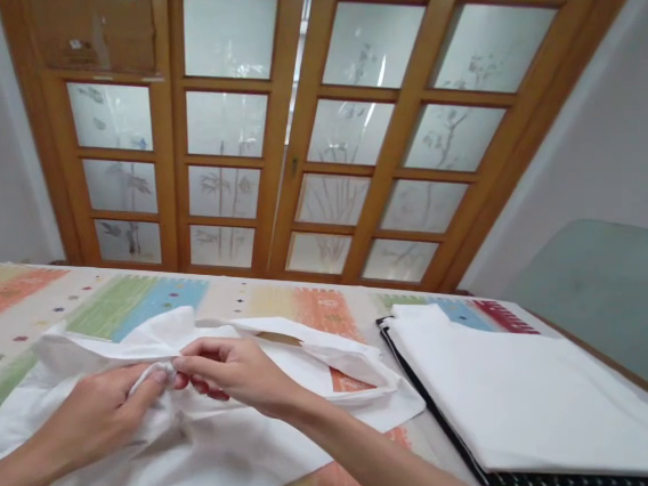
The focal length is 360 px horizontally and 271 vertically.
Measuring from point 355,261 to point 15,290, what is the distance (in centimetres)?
201.4

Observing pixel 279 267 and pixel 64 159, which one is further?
pixel 279 267

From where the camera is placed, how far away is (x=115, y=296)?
2.179 feet

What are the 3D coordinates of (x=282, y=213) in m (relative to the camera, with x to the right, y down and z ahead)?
(-0.259, -0.226, 2.255)

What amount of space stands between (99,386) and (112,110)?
2126 mm

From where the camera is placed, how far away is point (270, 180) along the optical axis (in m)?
2.13

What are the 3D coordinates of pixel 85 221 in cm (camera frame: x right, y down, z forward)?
(-145.8, -20.7, 204.5)

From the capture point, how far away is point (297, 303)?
766mm

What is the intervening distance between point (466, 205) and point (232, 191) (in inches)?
52.66

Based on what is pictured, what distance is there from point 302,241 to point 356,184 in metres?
0.51

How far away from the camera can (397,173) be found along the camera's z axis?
7.428 feet

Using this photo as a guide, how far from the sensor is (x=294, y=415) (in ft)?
0.83

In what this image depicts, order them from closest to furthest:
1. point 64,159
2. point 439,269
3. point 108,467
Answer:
point 108,467 → point 64,159 → point 439,269

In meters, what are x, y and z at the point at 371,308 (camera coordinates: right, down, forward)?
(0.103, 0.193, 0.802)

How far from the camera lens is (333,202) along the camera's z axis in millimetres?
2278

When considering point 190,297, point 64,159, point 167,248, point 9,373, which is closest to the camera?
point 9,373

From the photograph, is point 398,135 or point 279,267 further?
point 279,267

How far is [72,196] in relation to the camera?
1.93 metres

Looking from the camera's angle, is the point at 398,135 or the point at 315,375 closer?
the point at 315,375

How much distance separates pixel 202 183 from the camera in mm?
2108

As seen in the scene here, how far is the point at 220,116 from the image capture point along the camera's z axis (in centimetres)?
195.5

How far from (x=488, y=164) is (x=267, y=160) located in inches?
44.48

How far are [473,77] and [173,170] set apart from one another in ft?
4.89
